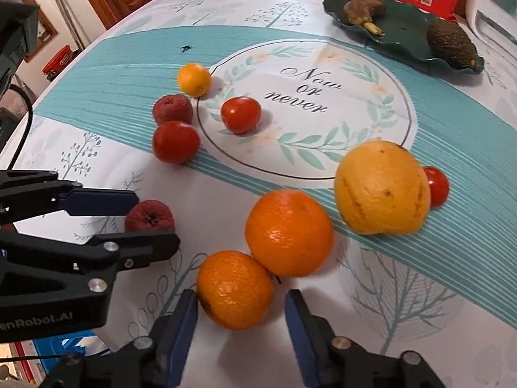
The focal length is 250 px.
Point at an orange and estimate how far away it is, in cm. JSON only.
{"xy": [288, 229], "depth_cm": 10.8}
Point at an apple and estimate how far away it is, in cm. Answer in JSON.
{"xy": [171, 106], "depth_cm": 16.7}
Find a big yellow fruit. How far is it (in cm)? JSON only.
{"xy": [382, 194], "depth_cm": 9.7}
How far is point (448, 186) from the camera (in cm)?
11.4
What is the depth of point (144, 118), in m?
0.207
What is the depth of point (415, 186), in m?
0.092
